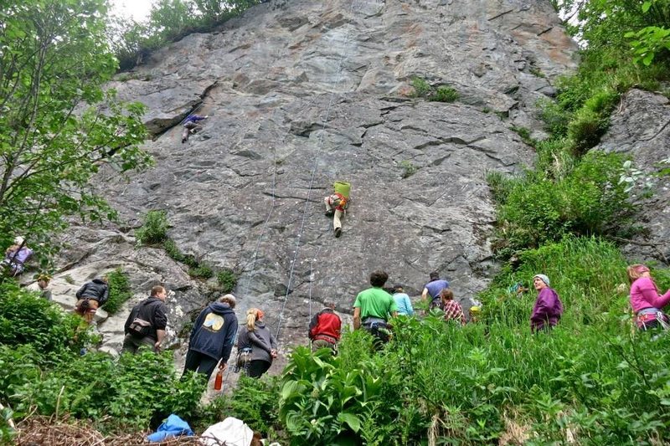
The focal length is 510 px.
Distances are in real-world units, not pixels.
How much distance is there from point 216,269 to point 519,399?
7.44 m

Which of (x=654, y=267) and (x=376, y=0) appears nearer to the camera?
(x=654, y=267)

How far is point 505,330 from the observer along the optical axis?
5180mm

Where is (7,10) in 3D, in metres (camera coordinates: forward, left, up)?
(5.72, 3.70, 2.40)

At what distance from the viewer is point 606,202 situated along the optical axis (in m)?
9.55

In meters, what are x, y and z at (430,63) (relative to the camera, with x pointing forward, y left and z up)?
(17.22, -3.25, 5.43)

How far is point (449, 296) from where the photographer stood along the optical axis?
7578mm

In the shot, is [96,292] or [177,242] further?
[177,242]

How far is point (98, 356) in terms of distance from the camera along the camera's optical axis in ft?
17.6

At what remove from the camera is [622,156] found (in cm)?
1032

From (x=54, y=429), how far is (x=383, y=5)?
20898mm

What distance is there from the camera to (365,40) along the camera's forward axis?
19.4 meters

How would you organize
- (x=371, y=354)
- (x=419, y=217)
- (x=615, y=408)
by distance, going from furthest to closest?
(x=419, y=217) > (x=371, y=354) > (x=615, y=408)

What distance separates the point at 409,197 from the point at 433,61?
7.65 m

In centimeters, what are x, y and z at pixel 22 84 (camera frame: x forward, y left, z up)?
(660, 407, 180)

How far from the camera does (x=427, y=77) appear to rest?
654 inches

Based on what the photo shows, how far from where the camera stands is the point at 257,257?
10.4 metres

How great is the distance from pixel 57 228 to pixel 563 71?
16135mm

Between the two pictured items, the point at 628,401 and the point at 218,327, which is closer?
the point at 628,401

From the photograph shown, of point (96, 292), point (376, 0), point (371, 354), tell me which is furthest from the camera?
point (376, 0)

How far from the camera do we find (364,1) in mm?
21625

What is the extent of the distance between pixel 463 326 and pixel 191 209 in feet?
26.5

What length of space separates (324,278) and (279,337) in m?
1.65
